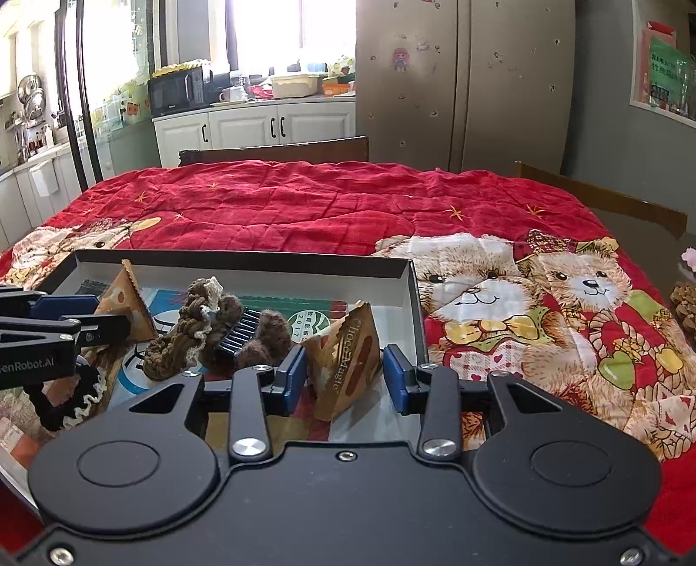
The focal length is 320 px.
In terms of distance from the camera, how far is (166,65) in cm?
171.2

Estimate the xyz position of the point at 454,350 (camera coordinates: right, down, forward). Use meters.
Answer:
(0.070, 0.049, 0.197)

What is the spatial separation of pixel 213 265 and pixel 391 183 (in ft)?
0.962

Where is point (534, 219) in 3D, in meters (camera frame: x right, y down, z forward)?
(0.228, -0.066, 0.343)

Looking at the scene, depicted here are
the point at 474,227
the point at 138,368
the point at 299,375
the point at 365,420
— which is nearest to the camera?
the point at 299,375

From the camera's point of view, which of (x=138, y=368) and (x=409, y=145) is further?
(x=409, y=145)

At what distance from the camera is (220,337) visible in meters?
0.164

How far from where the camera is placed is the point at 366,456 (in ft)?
0.176

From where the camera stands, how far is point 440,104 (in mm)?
1109

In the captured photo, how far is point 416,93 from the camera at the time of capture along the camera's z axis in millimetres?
1102

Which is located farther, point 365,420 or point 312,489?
point 365,420

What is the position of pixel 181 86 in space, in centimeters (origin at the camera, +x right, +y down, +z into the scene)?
(-99.5, -113.3, 152.9)

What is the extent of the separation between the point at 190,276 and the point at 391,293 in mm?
155

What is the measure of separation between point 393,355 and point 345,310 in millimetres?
101

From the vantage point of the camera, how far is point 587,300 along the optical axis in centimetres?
22.7

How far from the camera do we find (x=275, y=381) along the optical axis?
99 mm

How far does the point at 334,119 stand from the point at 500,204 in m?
1.383

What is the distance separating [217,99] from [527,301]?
2.042 m

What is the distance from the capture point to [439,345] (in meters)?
0.202

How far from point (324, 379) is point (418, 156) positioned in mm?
1264

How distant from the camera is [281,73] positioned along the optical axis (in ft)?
5.846

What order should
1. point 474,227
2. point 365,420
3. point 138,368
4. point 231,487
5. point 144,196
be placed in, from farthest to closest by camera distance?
point 144,196
point 474,227
point 138,368
point 365,420
point 231,487

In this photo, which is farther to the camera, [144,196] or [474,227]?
[144,196]
